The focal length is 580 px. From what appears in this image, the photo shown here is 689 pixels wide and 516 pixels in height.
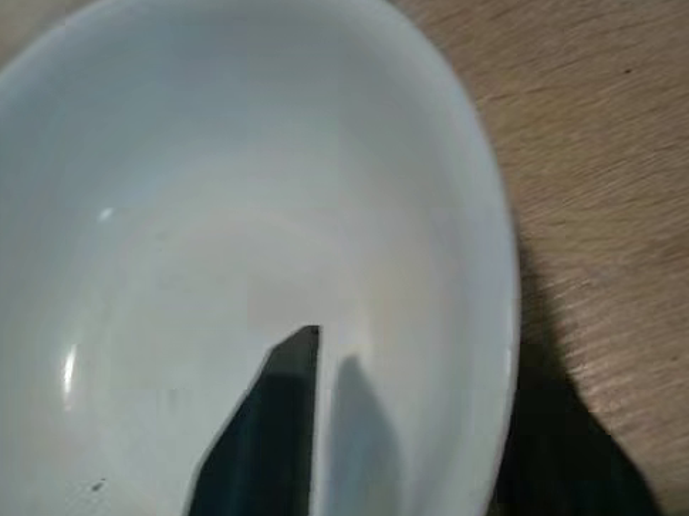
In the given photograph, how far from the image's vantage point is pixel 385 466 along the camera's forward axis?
10.0 cm

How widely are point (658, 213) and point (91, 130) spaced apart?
123 millimetres

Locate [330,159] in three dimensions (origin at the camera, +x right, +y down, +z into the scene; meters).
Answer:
(-0.003, -0.020, 0.120)

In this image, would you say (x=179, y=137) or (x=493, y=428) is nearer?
(x=493, y=428)

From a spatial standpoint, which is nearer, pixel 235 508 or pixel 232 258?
pixel 235 508

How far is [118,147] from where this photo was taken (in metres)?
0.14

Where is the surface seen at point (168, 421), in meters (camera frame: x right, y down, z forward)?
(-0.040, 0.037, 0.130)

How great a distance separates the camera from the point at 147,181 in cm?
14.2

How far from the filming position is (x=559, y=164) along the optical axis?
116mm

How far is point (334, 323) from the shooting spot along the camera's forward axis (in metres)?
0.12

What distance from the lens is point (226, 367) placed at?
12.8cm

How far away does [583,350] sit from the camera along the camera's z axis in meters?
0.10

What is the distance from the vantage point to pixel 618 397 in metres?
0.10

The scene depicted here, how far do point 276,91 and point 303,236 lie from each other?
0.03 metres

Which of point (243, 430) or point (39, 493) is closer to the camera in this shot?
point (243, 430)

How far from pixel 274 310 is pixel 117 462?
0.05m

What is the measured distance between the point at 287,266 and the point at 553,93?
0.07 meters

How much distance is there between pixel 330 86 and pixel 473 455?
0.230 ft

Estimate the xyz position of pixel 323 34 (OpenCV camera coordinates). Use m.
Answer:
(-0.004, -0.039, 0.100)

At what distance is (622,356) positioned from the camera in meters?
0.10
